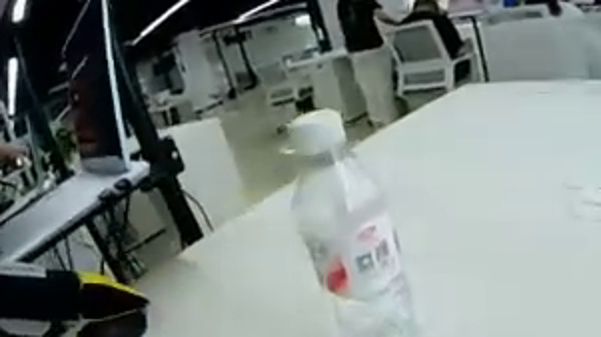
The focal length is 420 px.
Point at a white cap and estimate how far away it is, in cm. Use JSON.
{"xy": [316, 134], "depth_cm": 23.9}
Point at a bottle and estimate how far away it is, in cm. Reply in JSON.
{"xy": [338, 200], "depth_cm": 24.8}
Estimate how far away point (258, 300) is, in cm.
41.6
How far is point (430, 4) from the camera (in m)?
2.736
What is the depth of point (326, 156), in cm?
24.5
